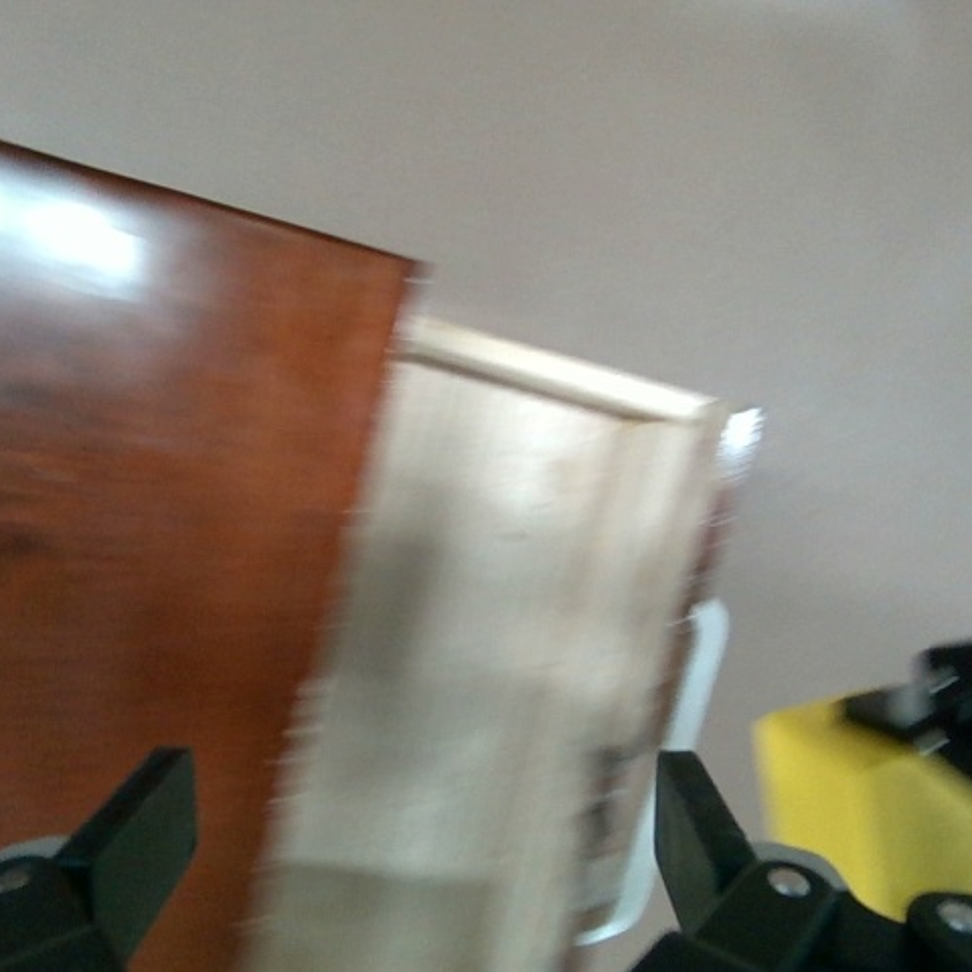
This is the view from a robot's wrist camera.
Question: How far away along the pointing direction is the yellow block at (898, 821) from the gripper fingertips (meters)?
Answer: 0.071 m

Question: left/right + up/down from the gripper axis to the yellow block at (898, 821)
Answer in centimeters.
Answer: Right 14.0 cm / down 4.4 cm

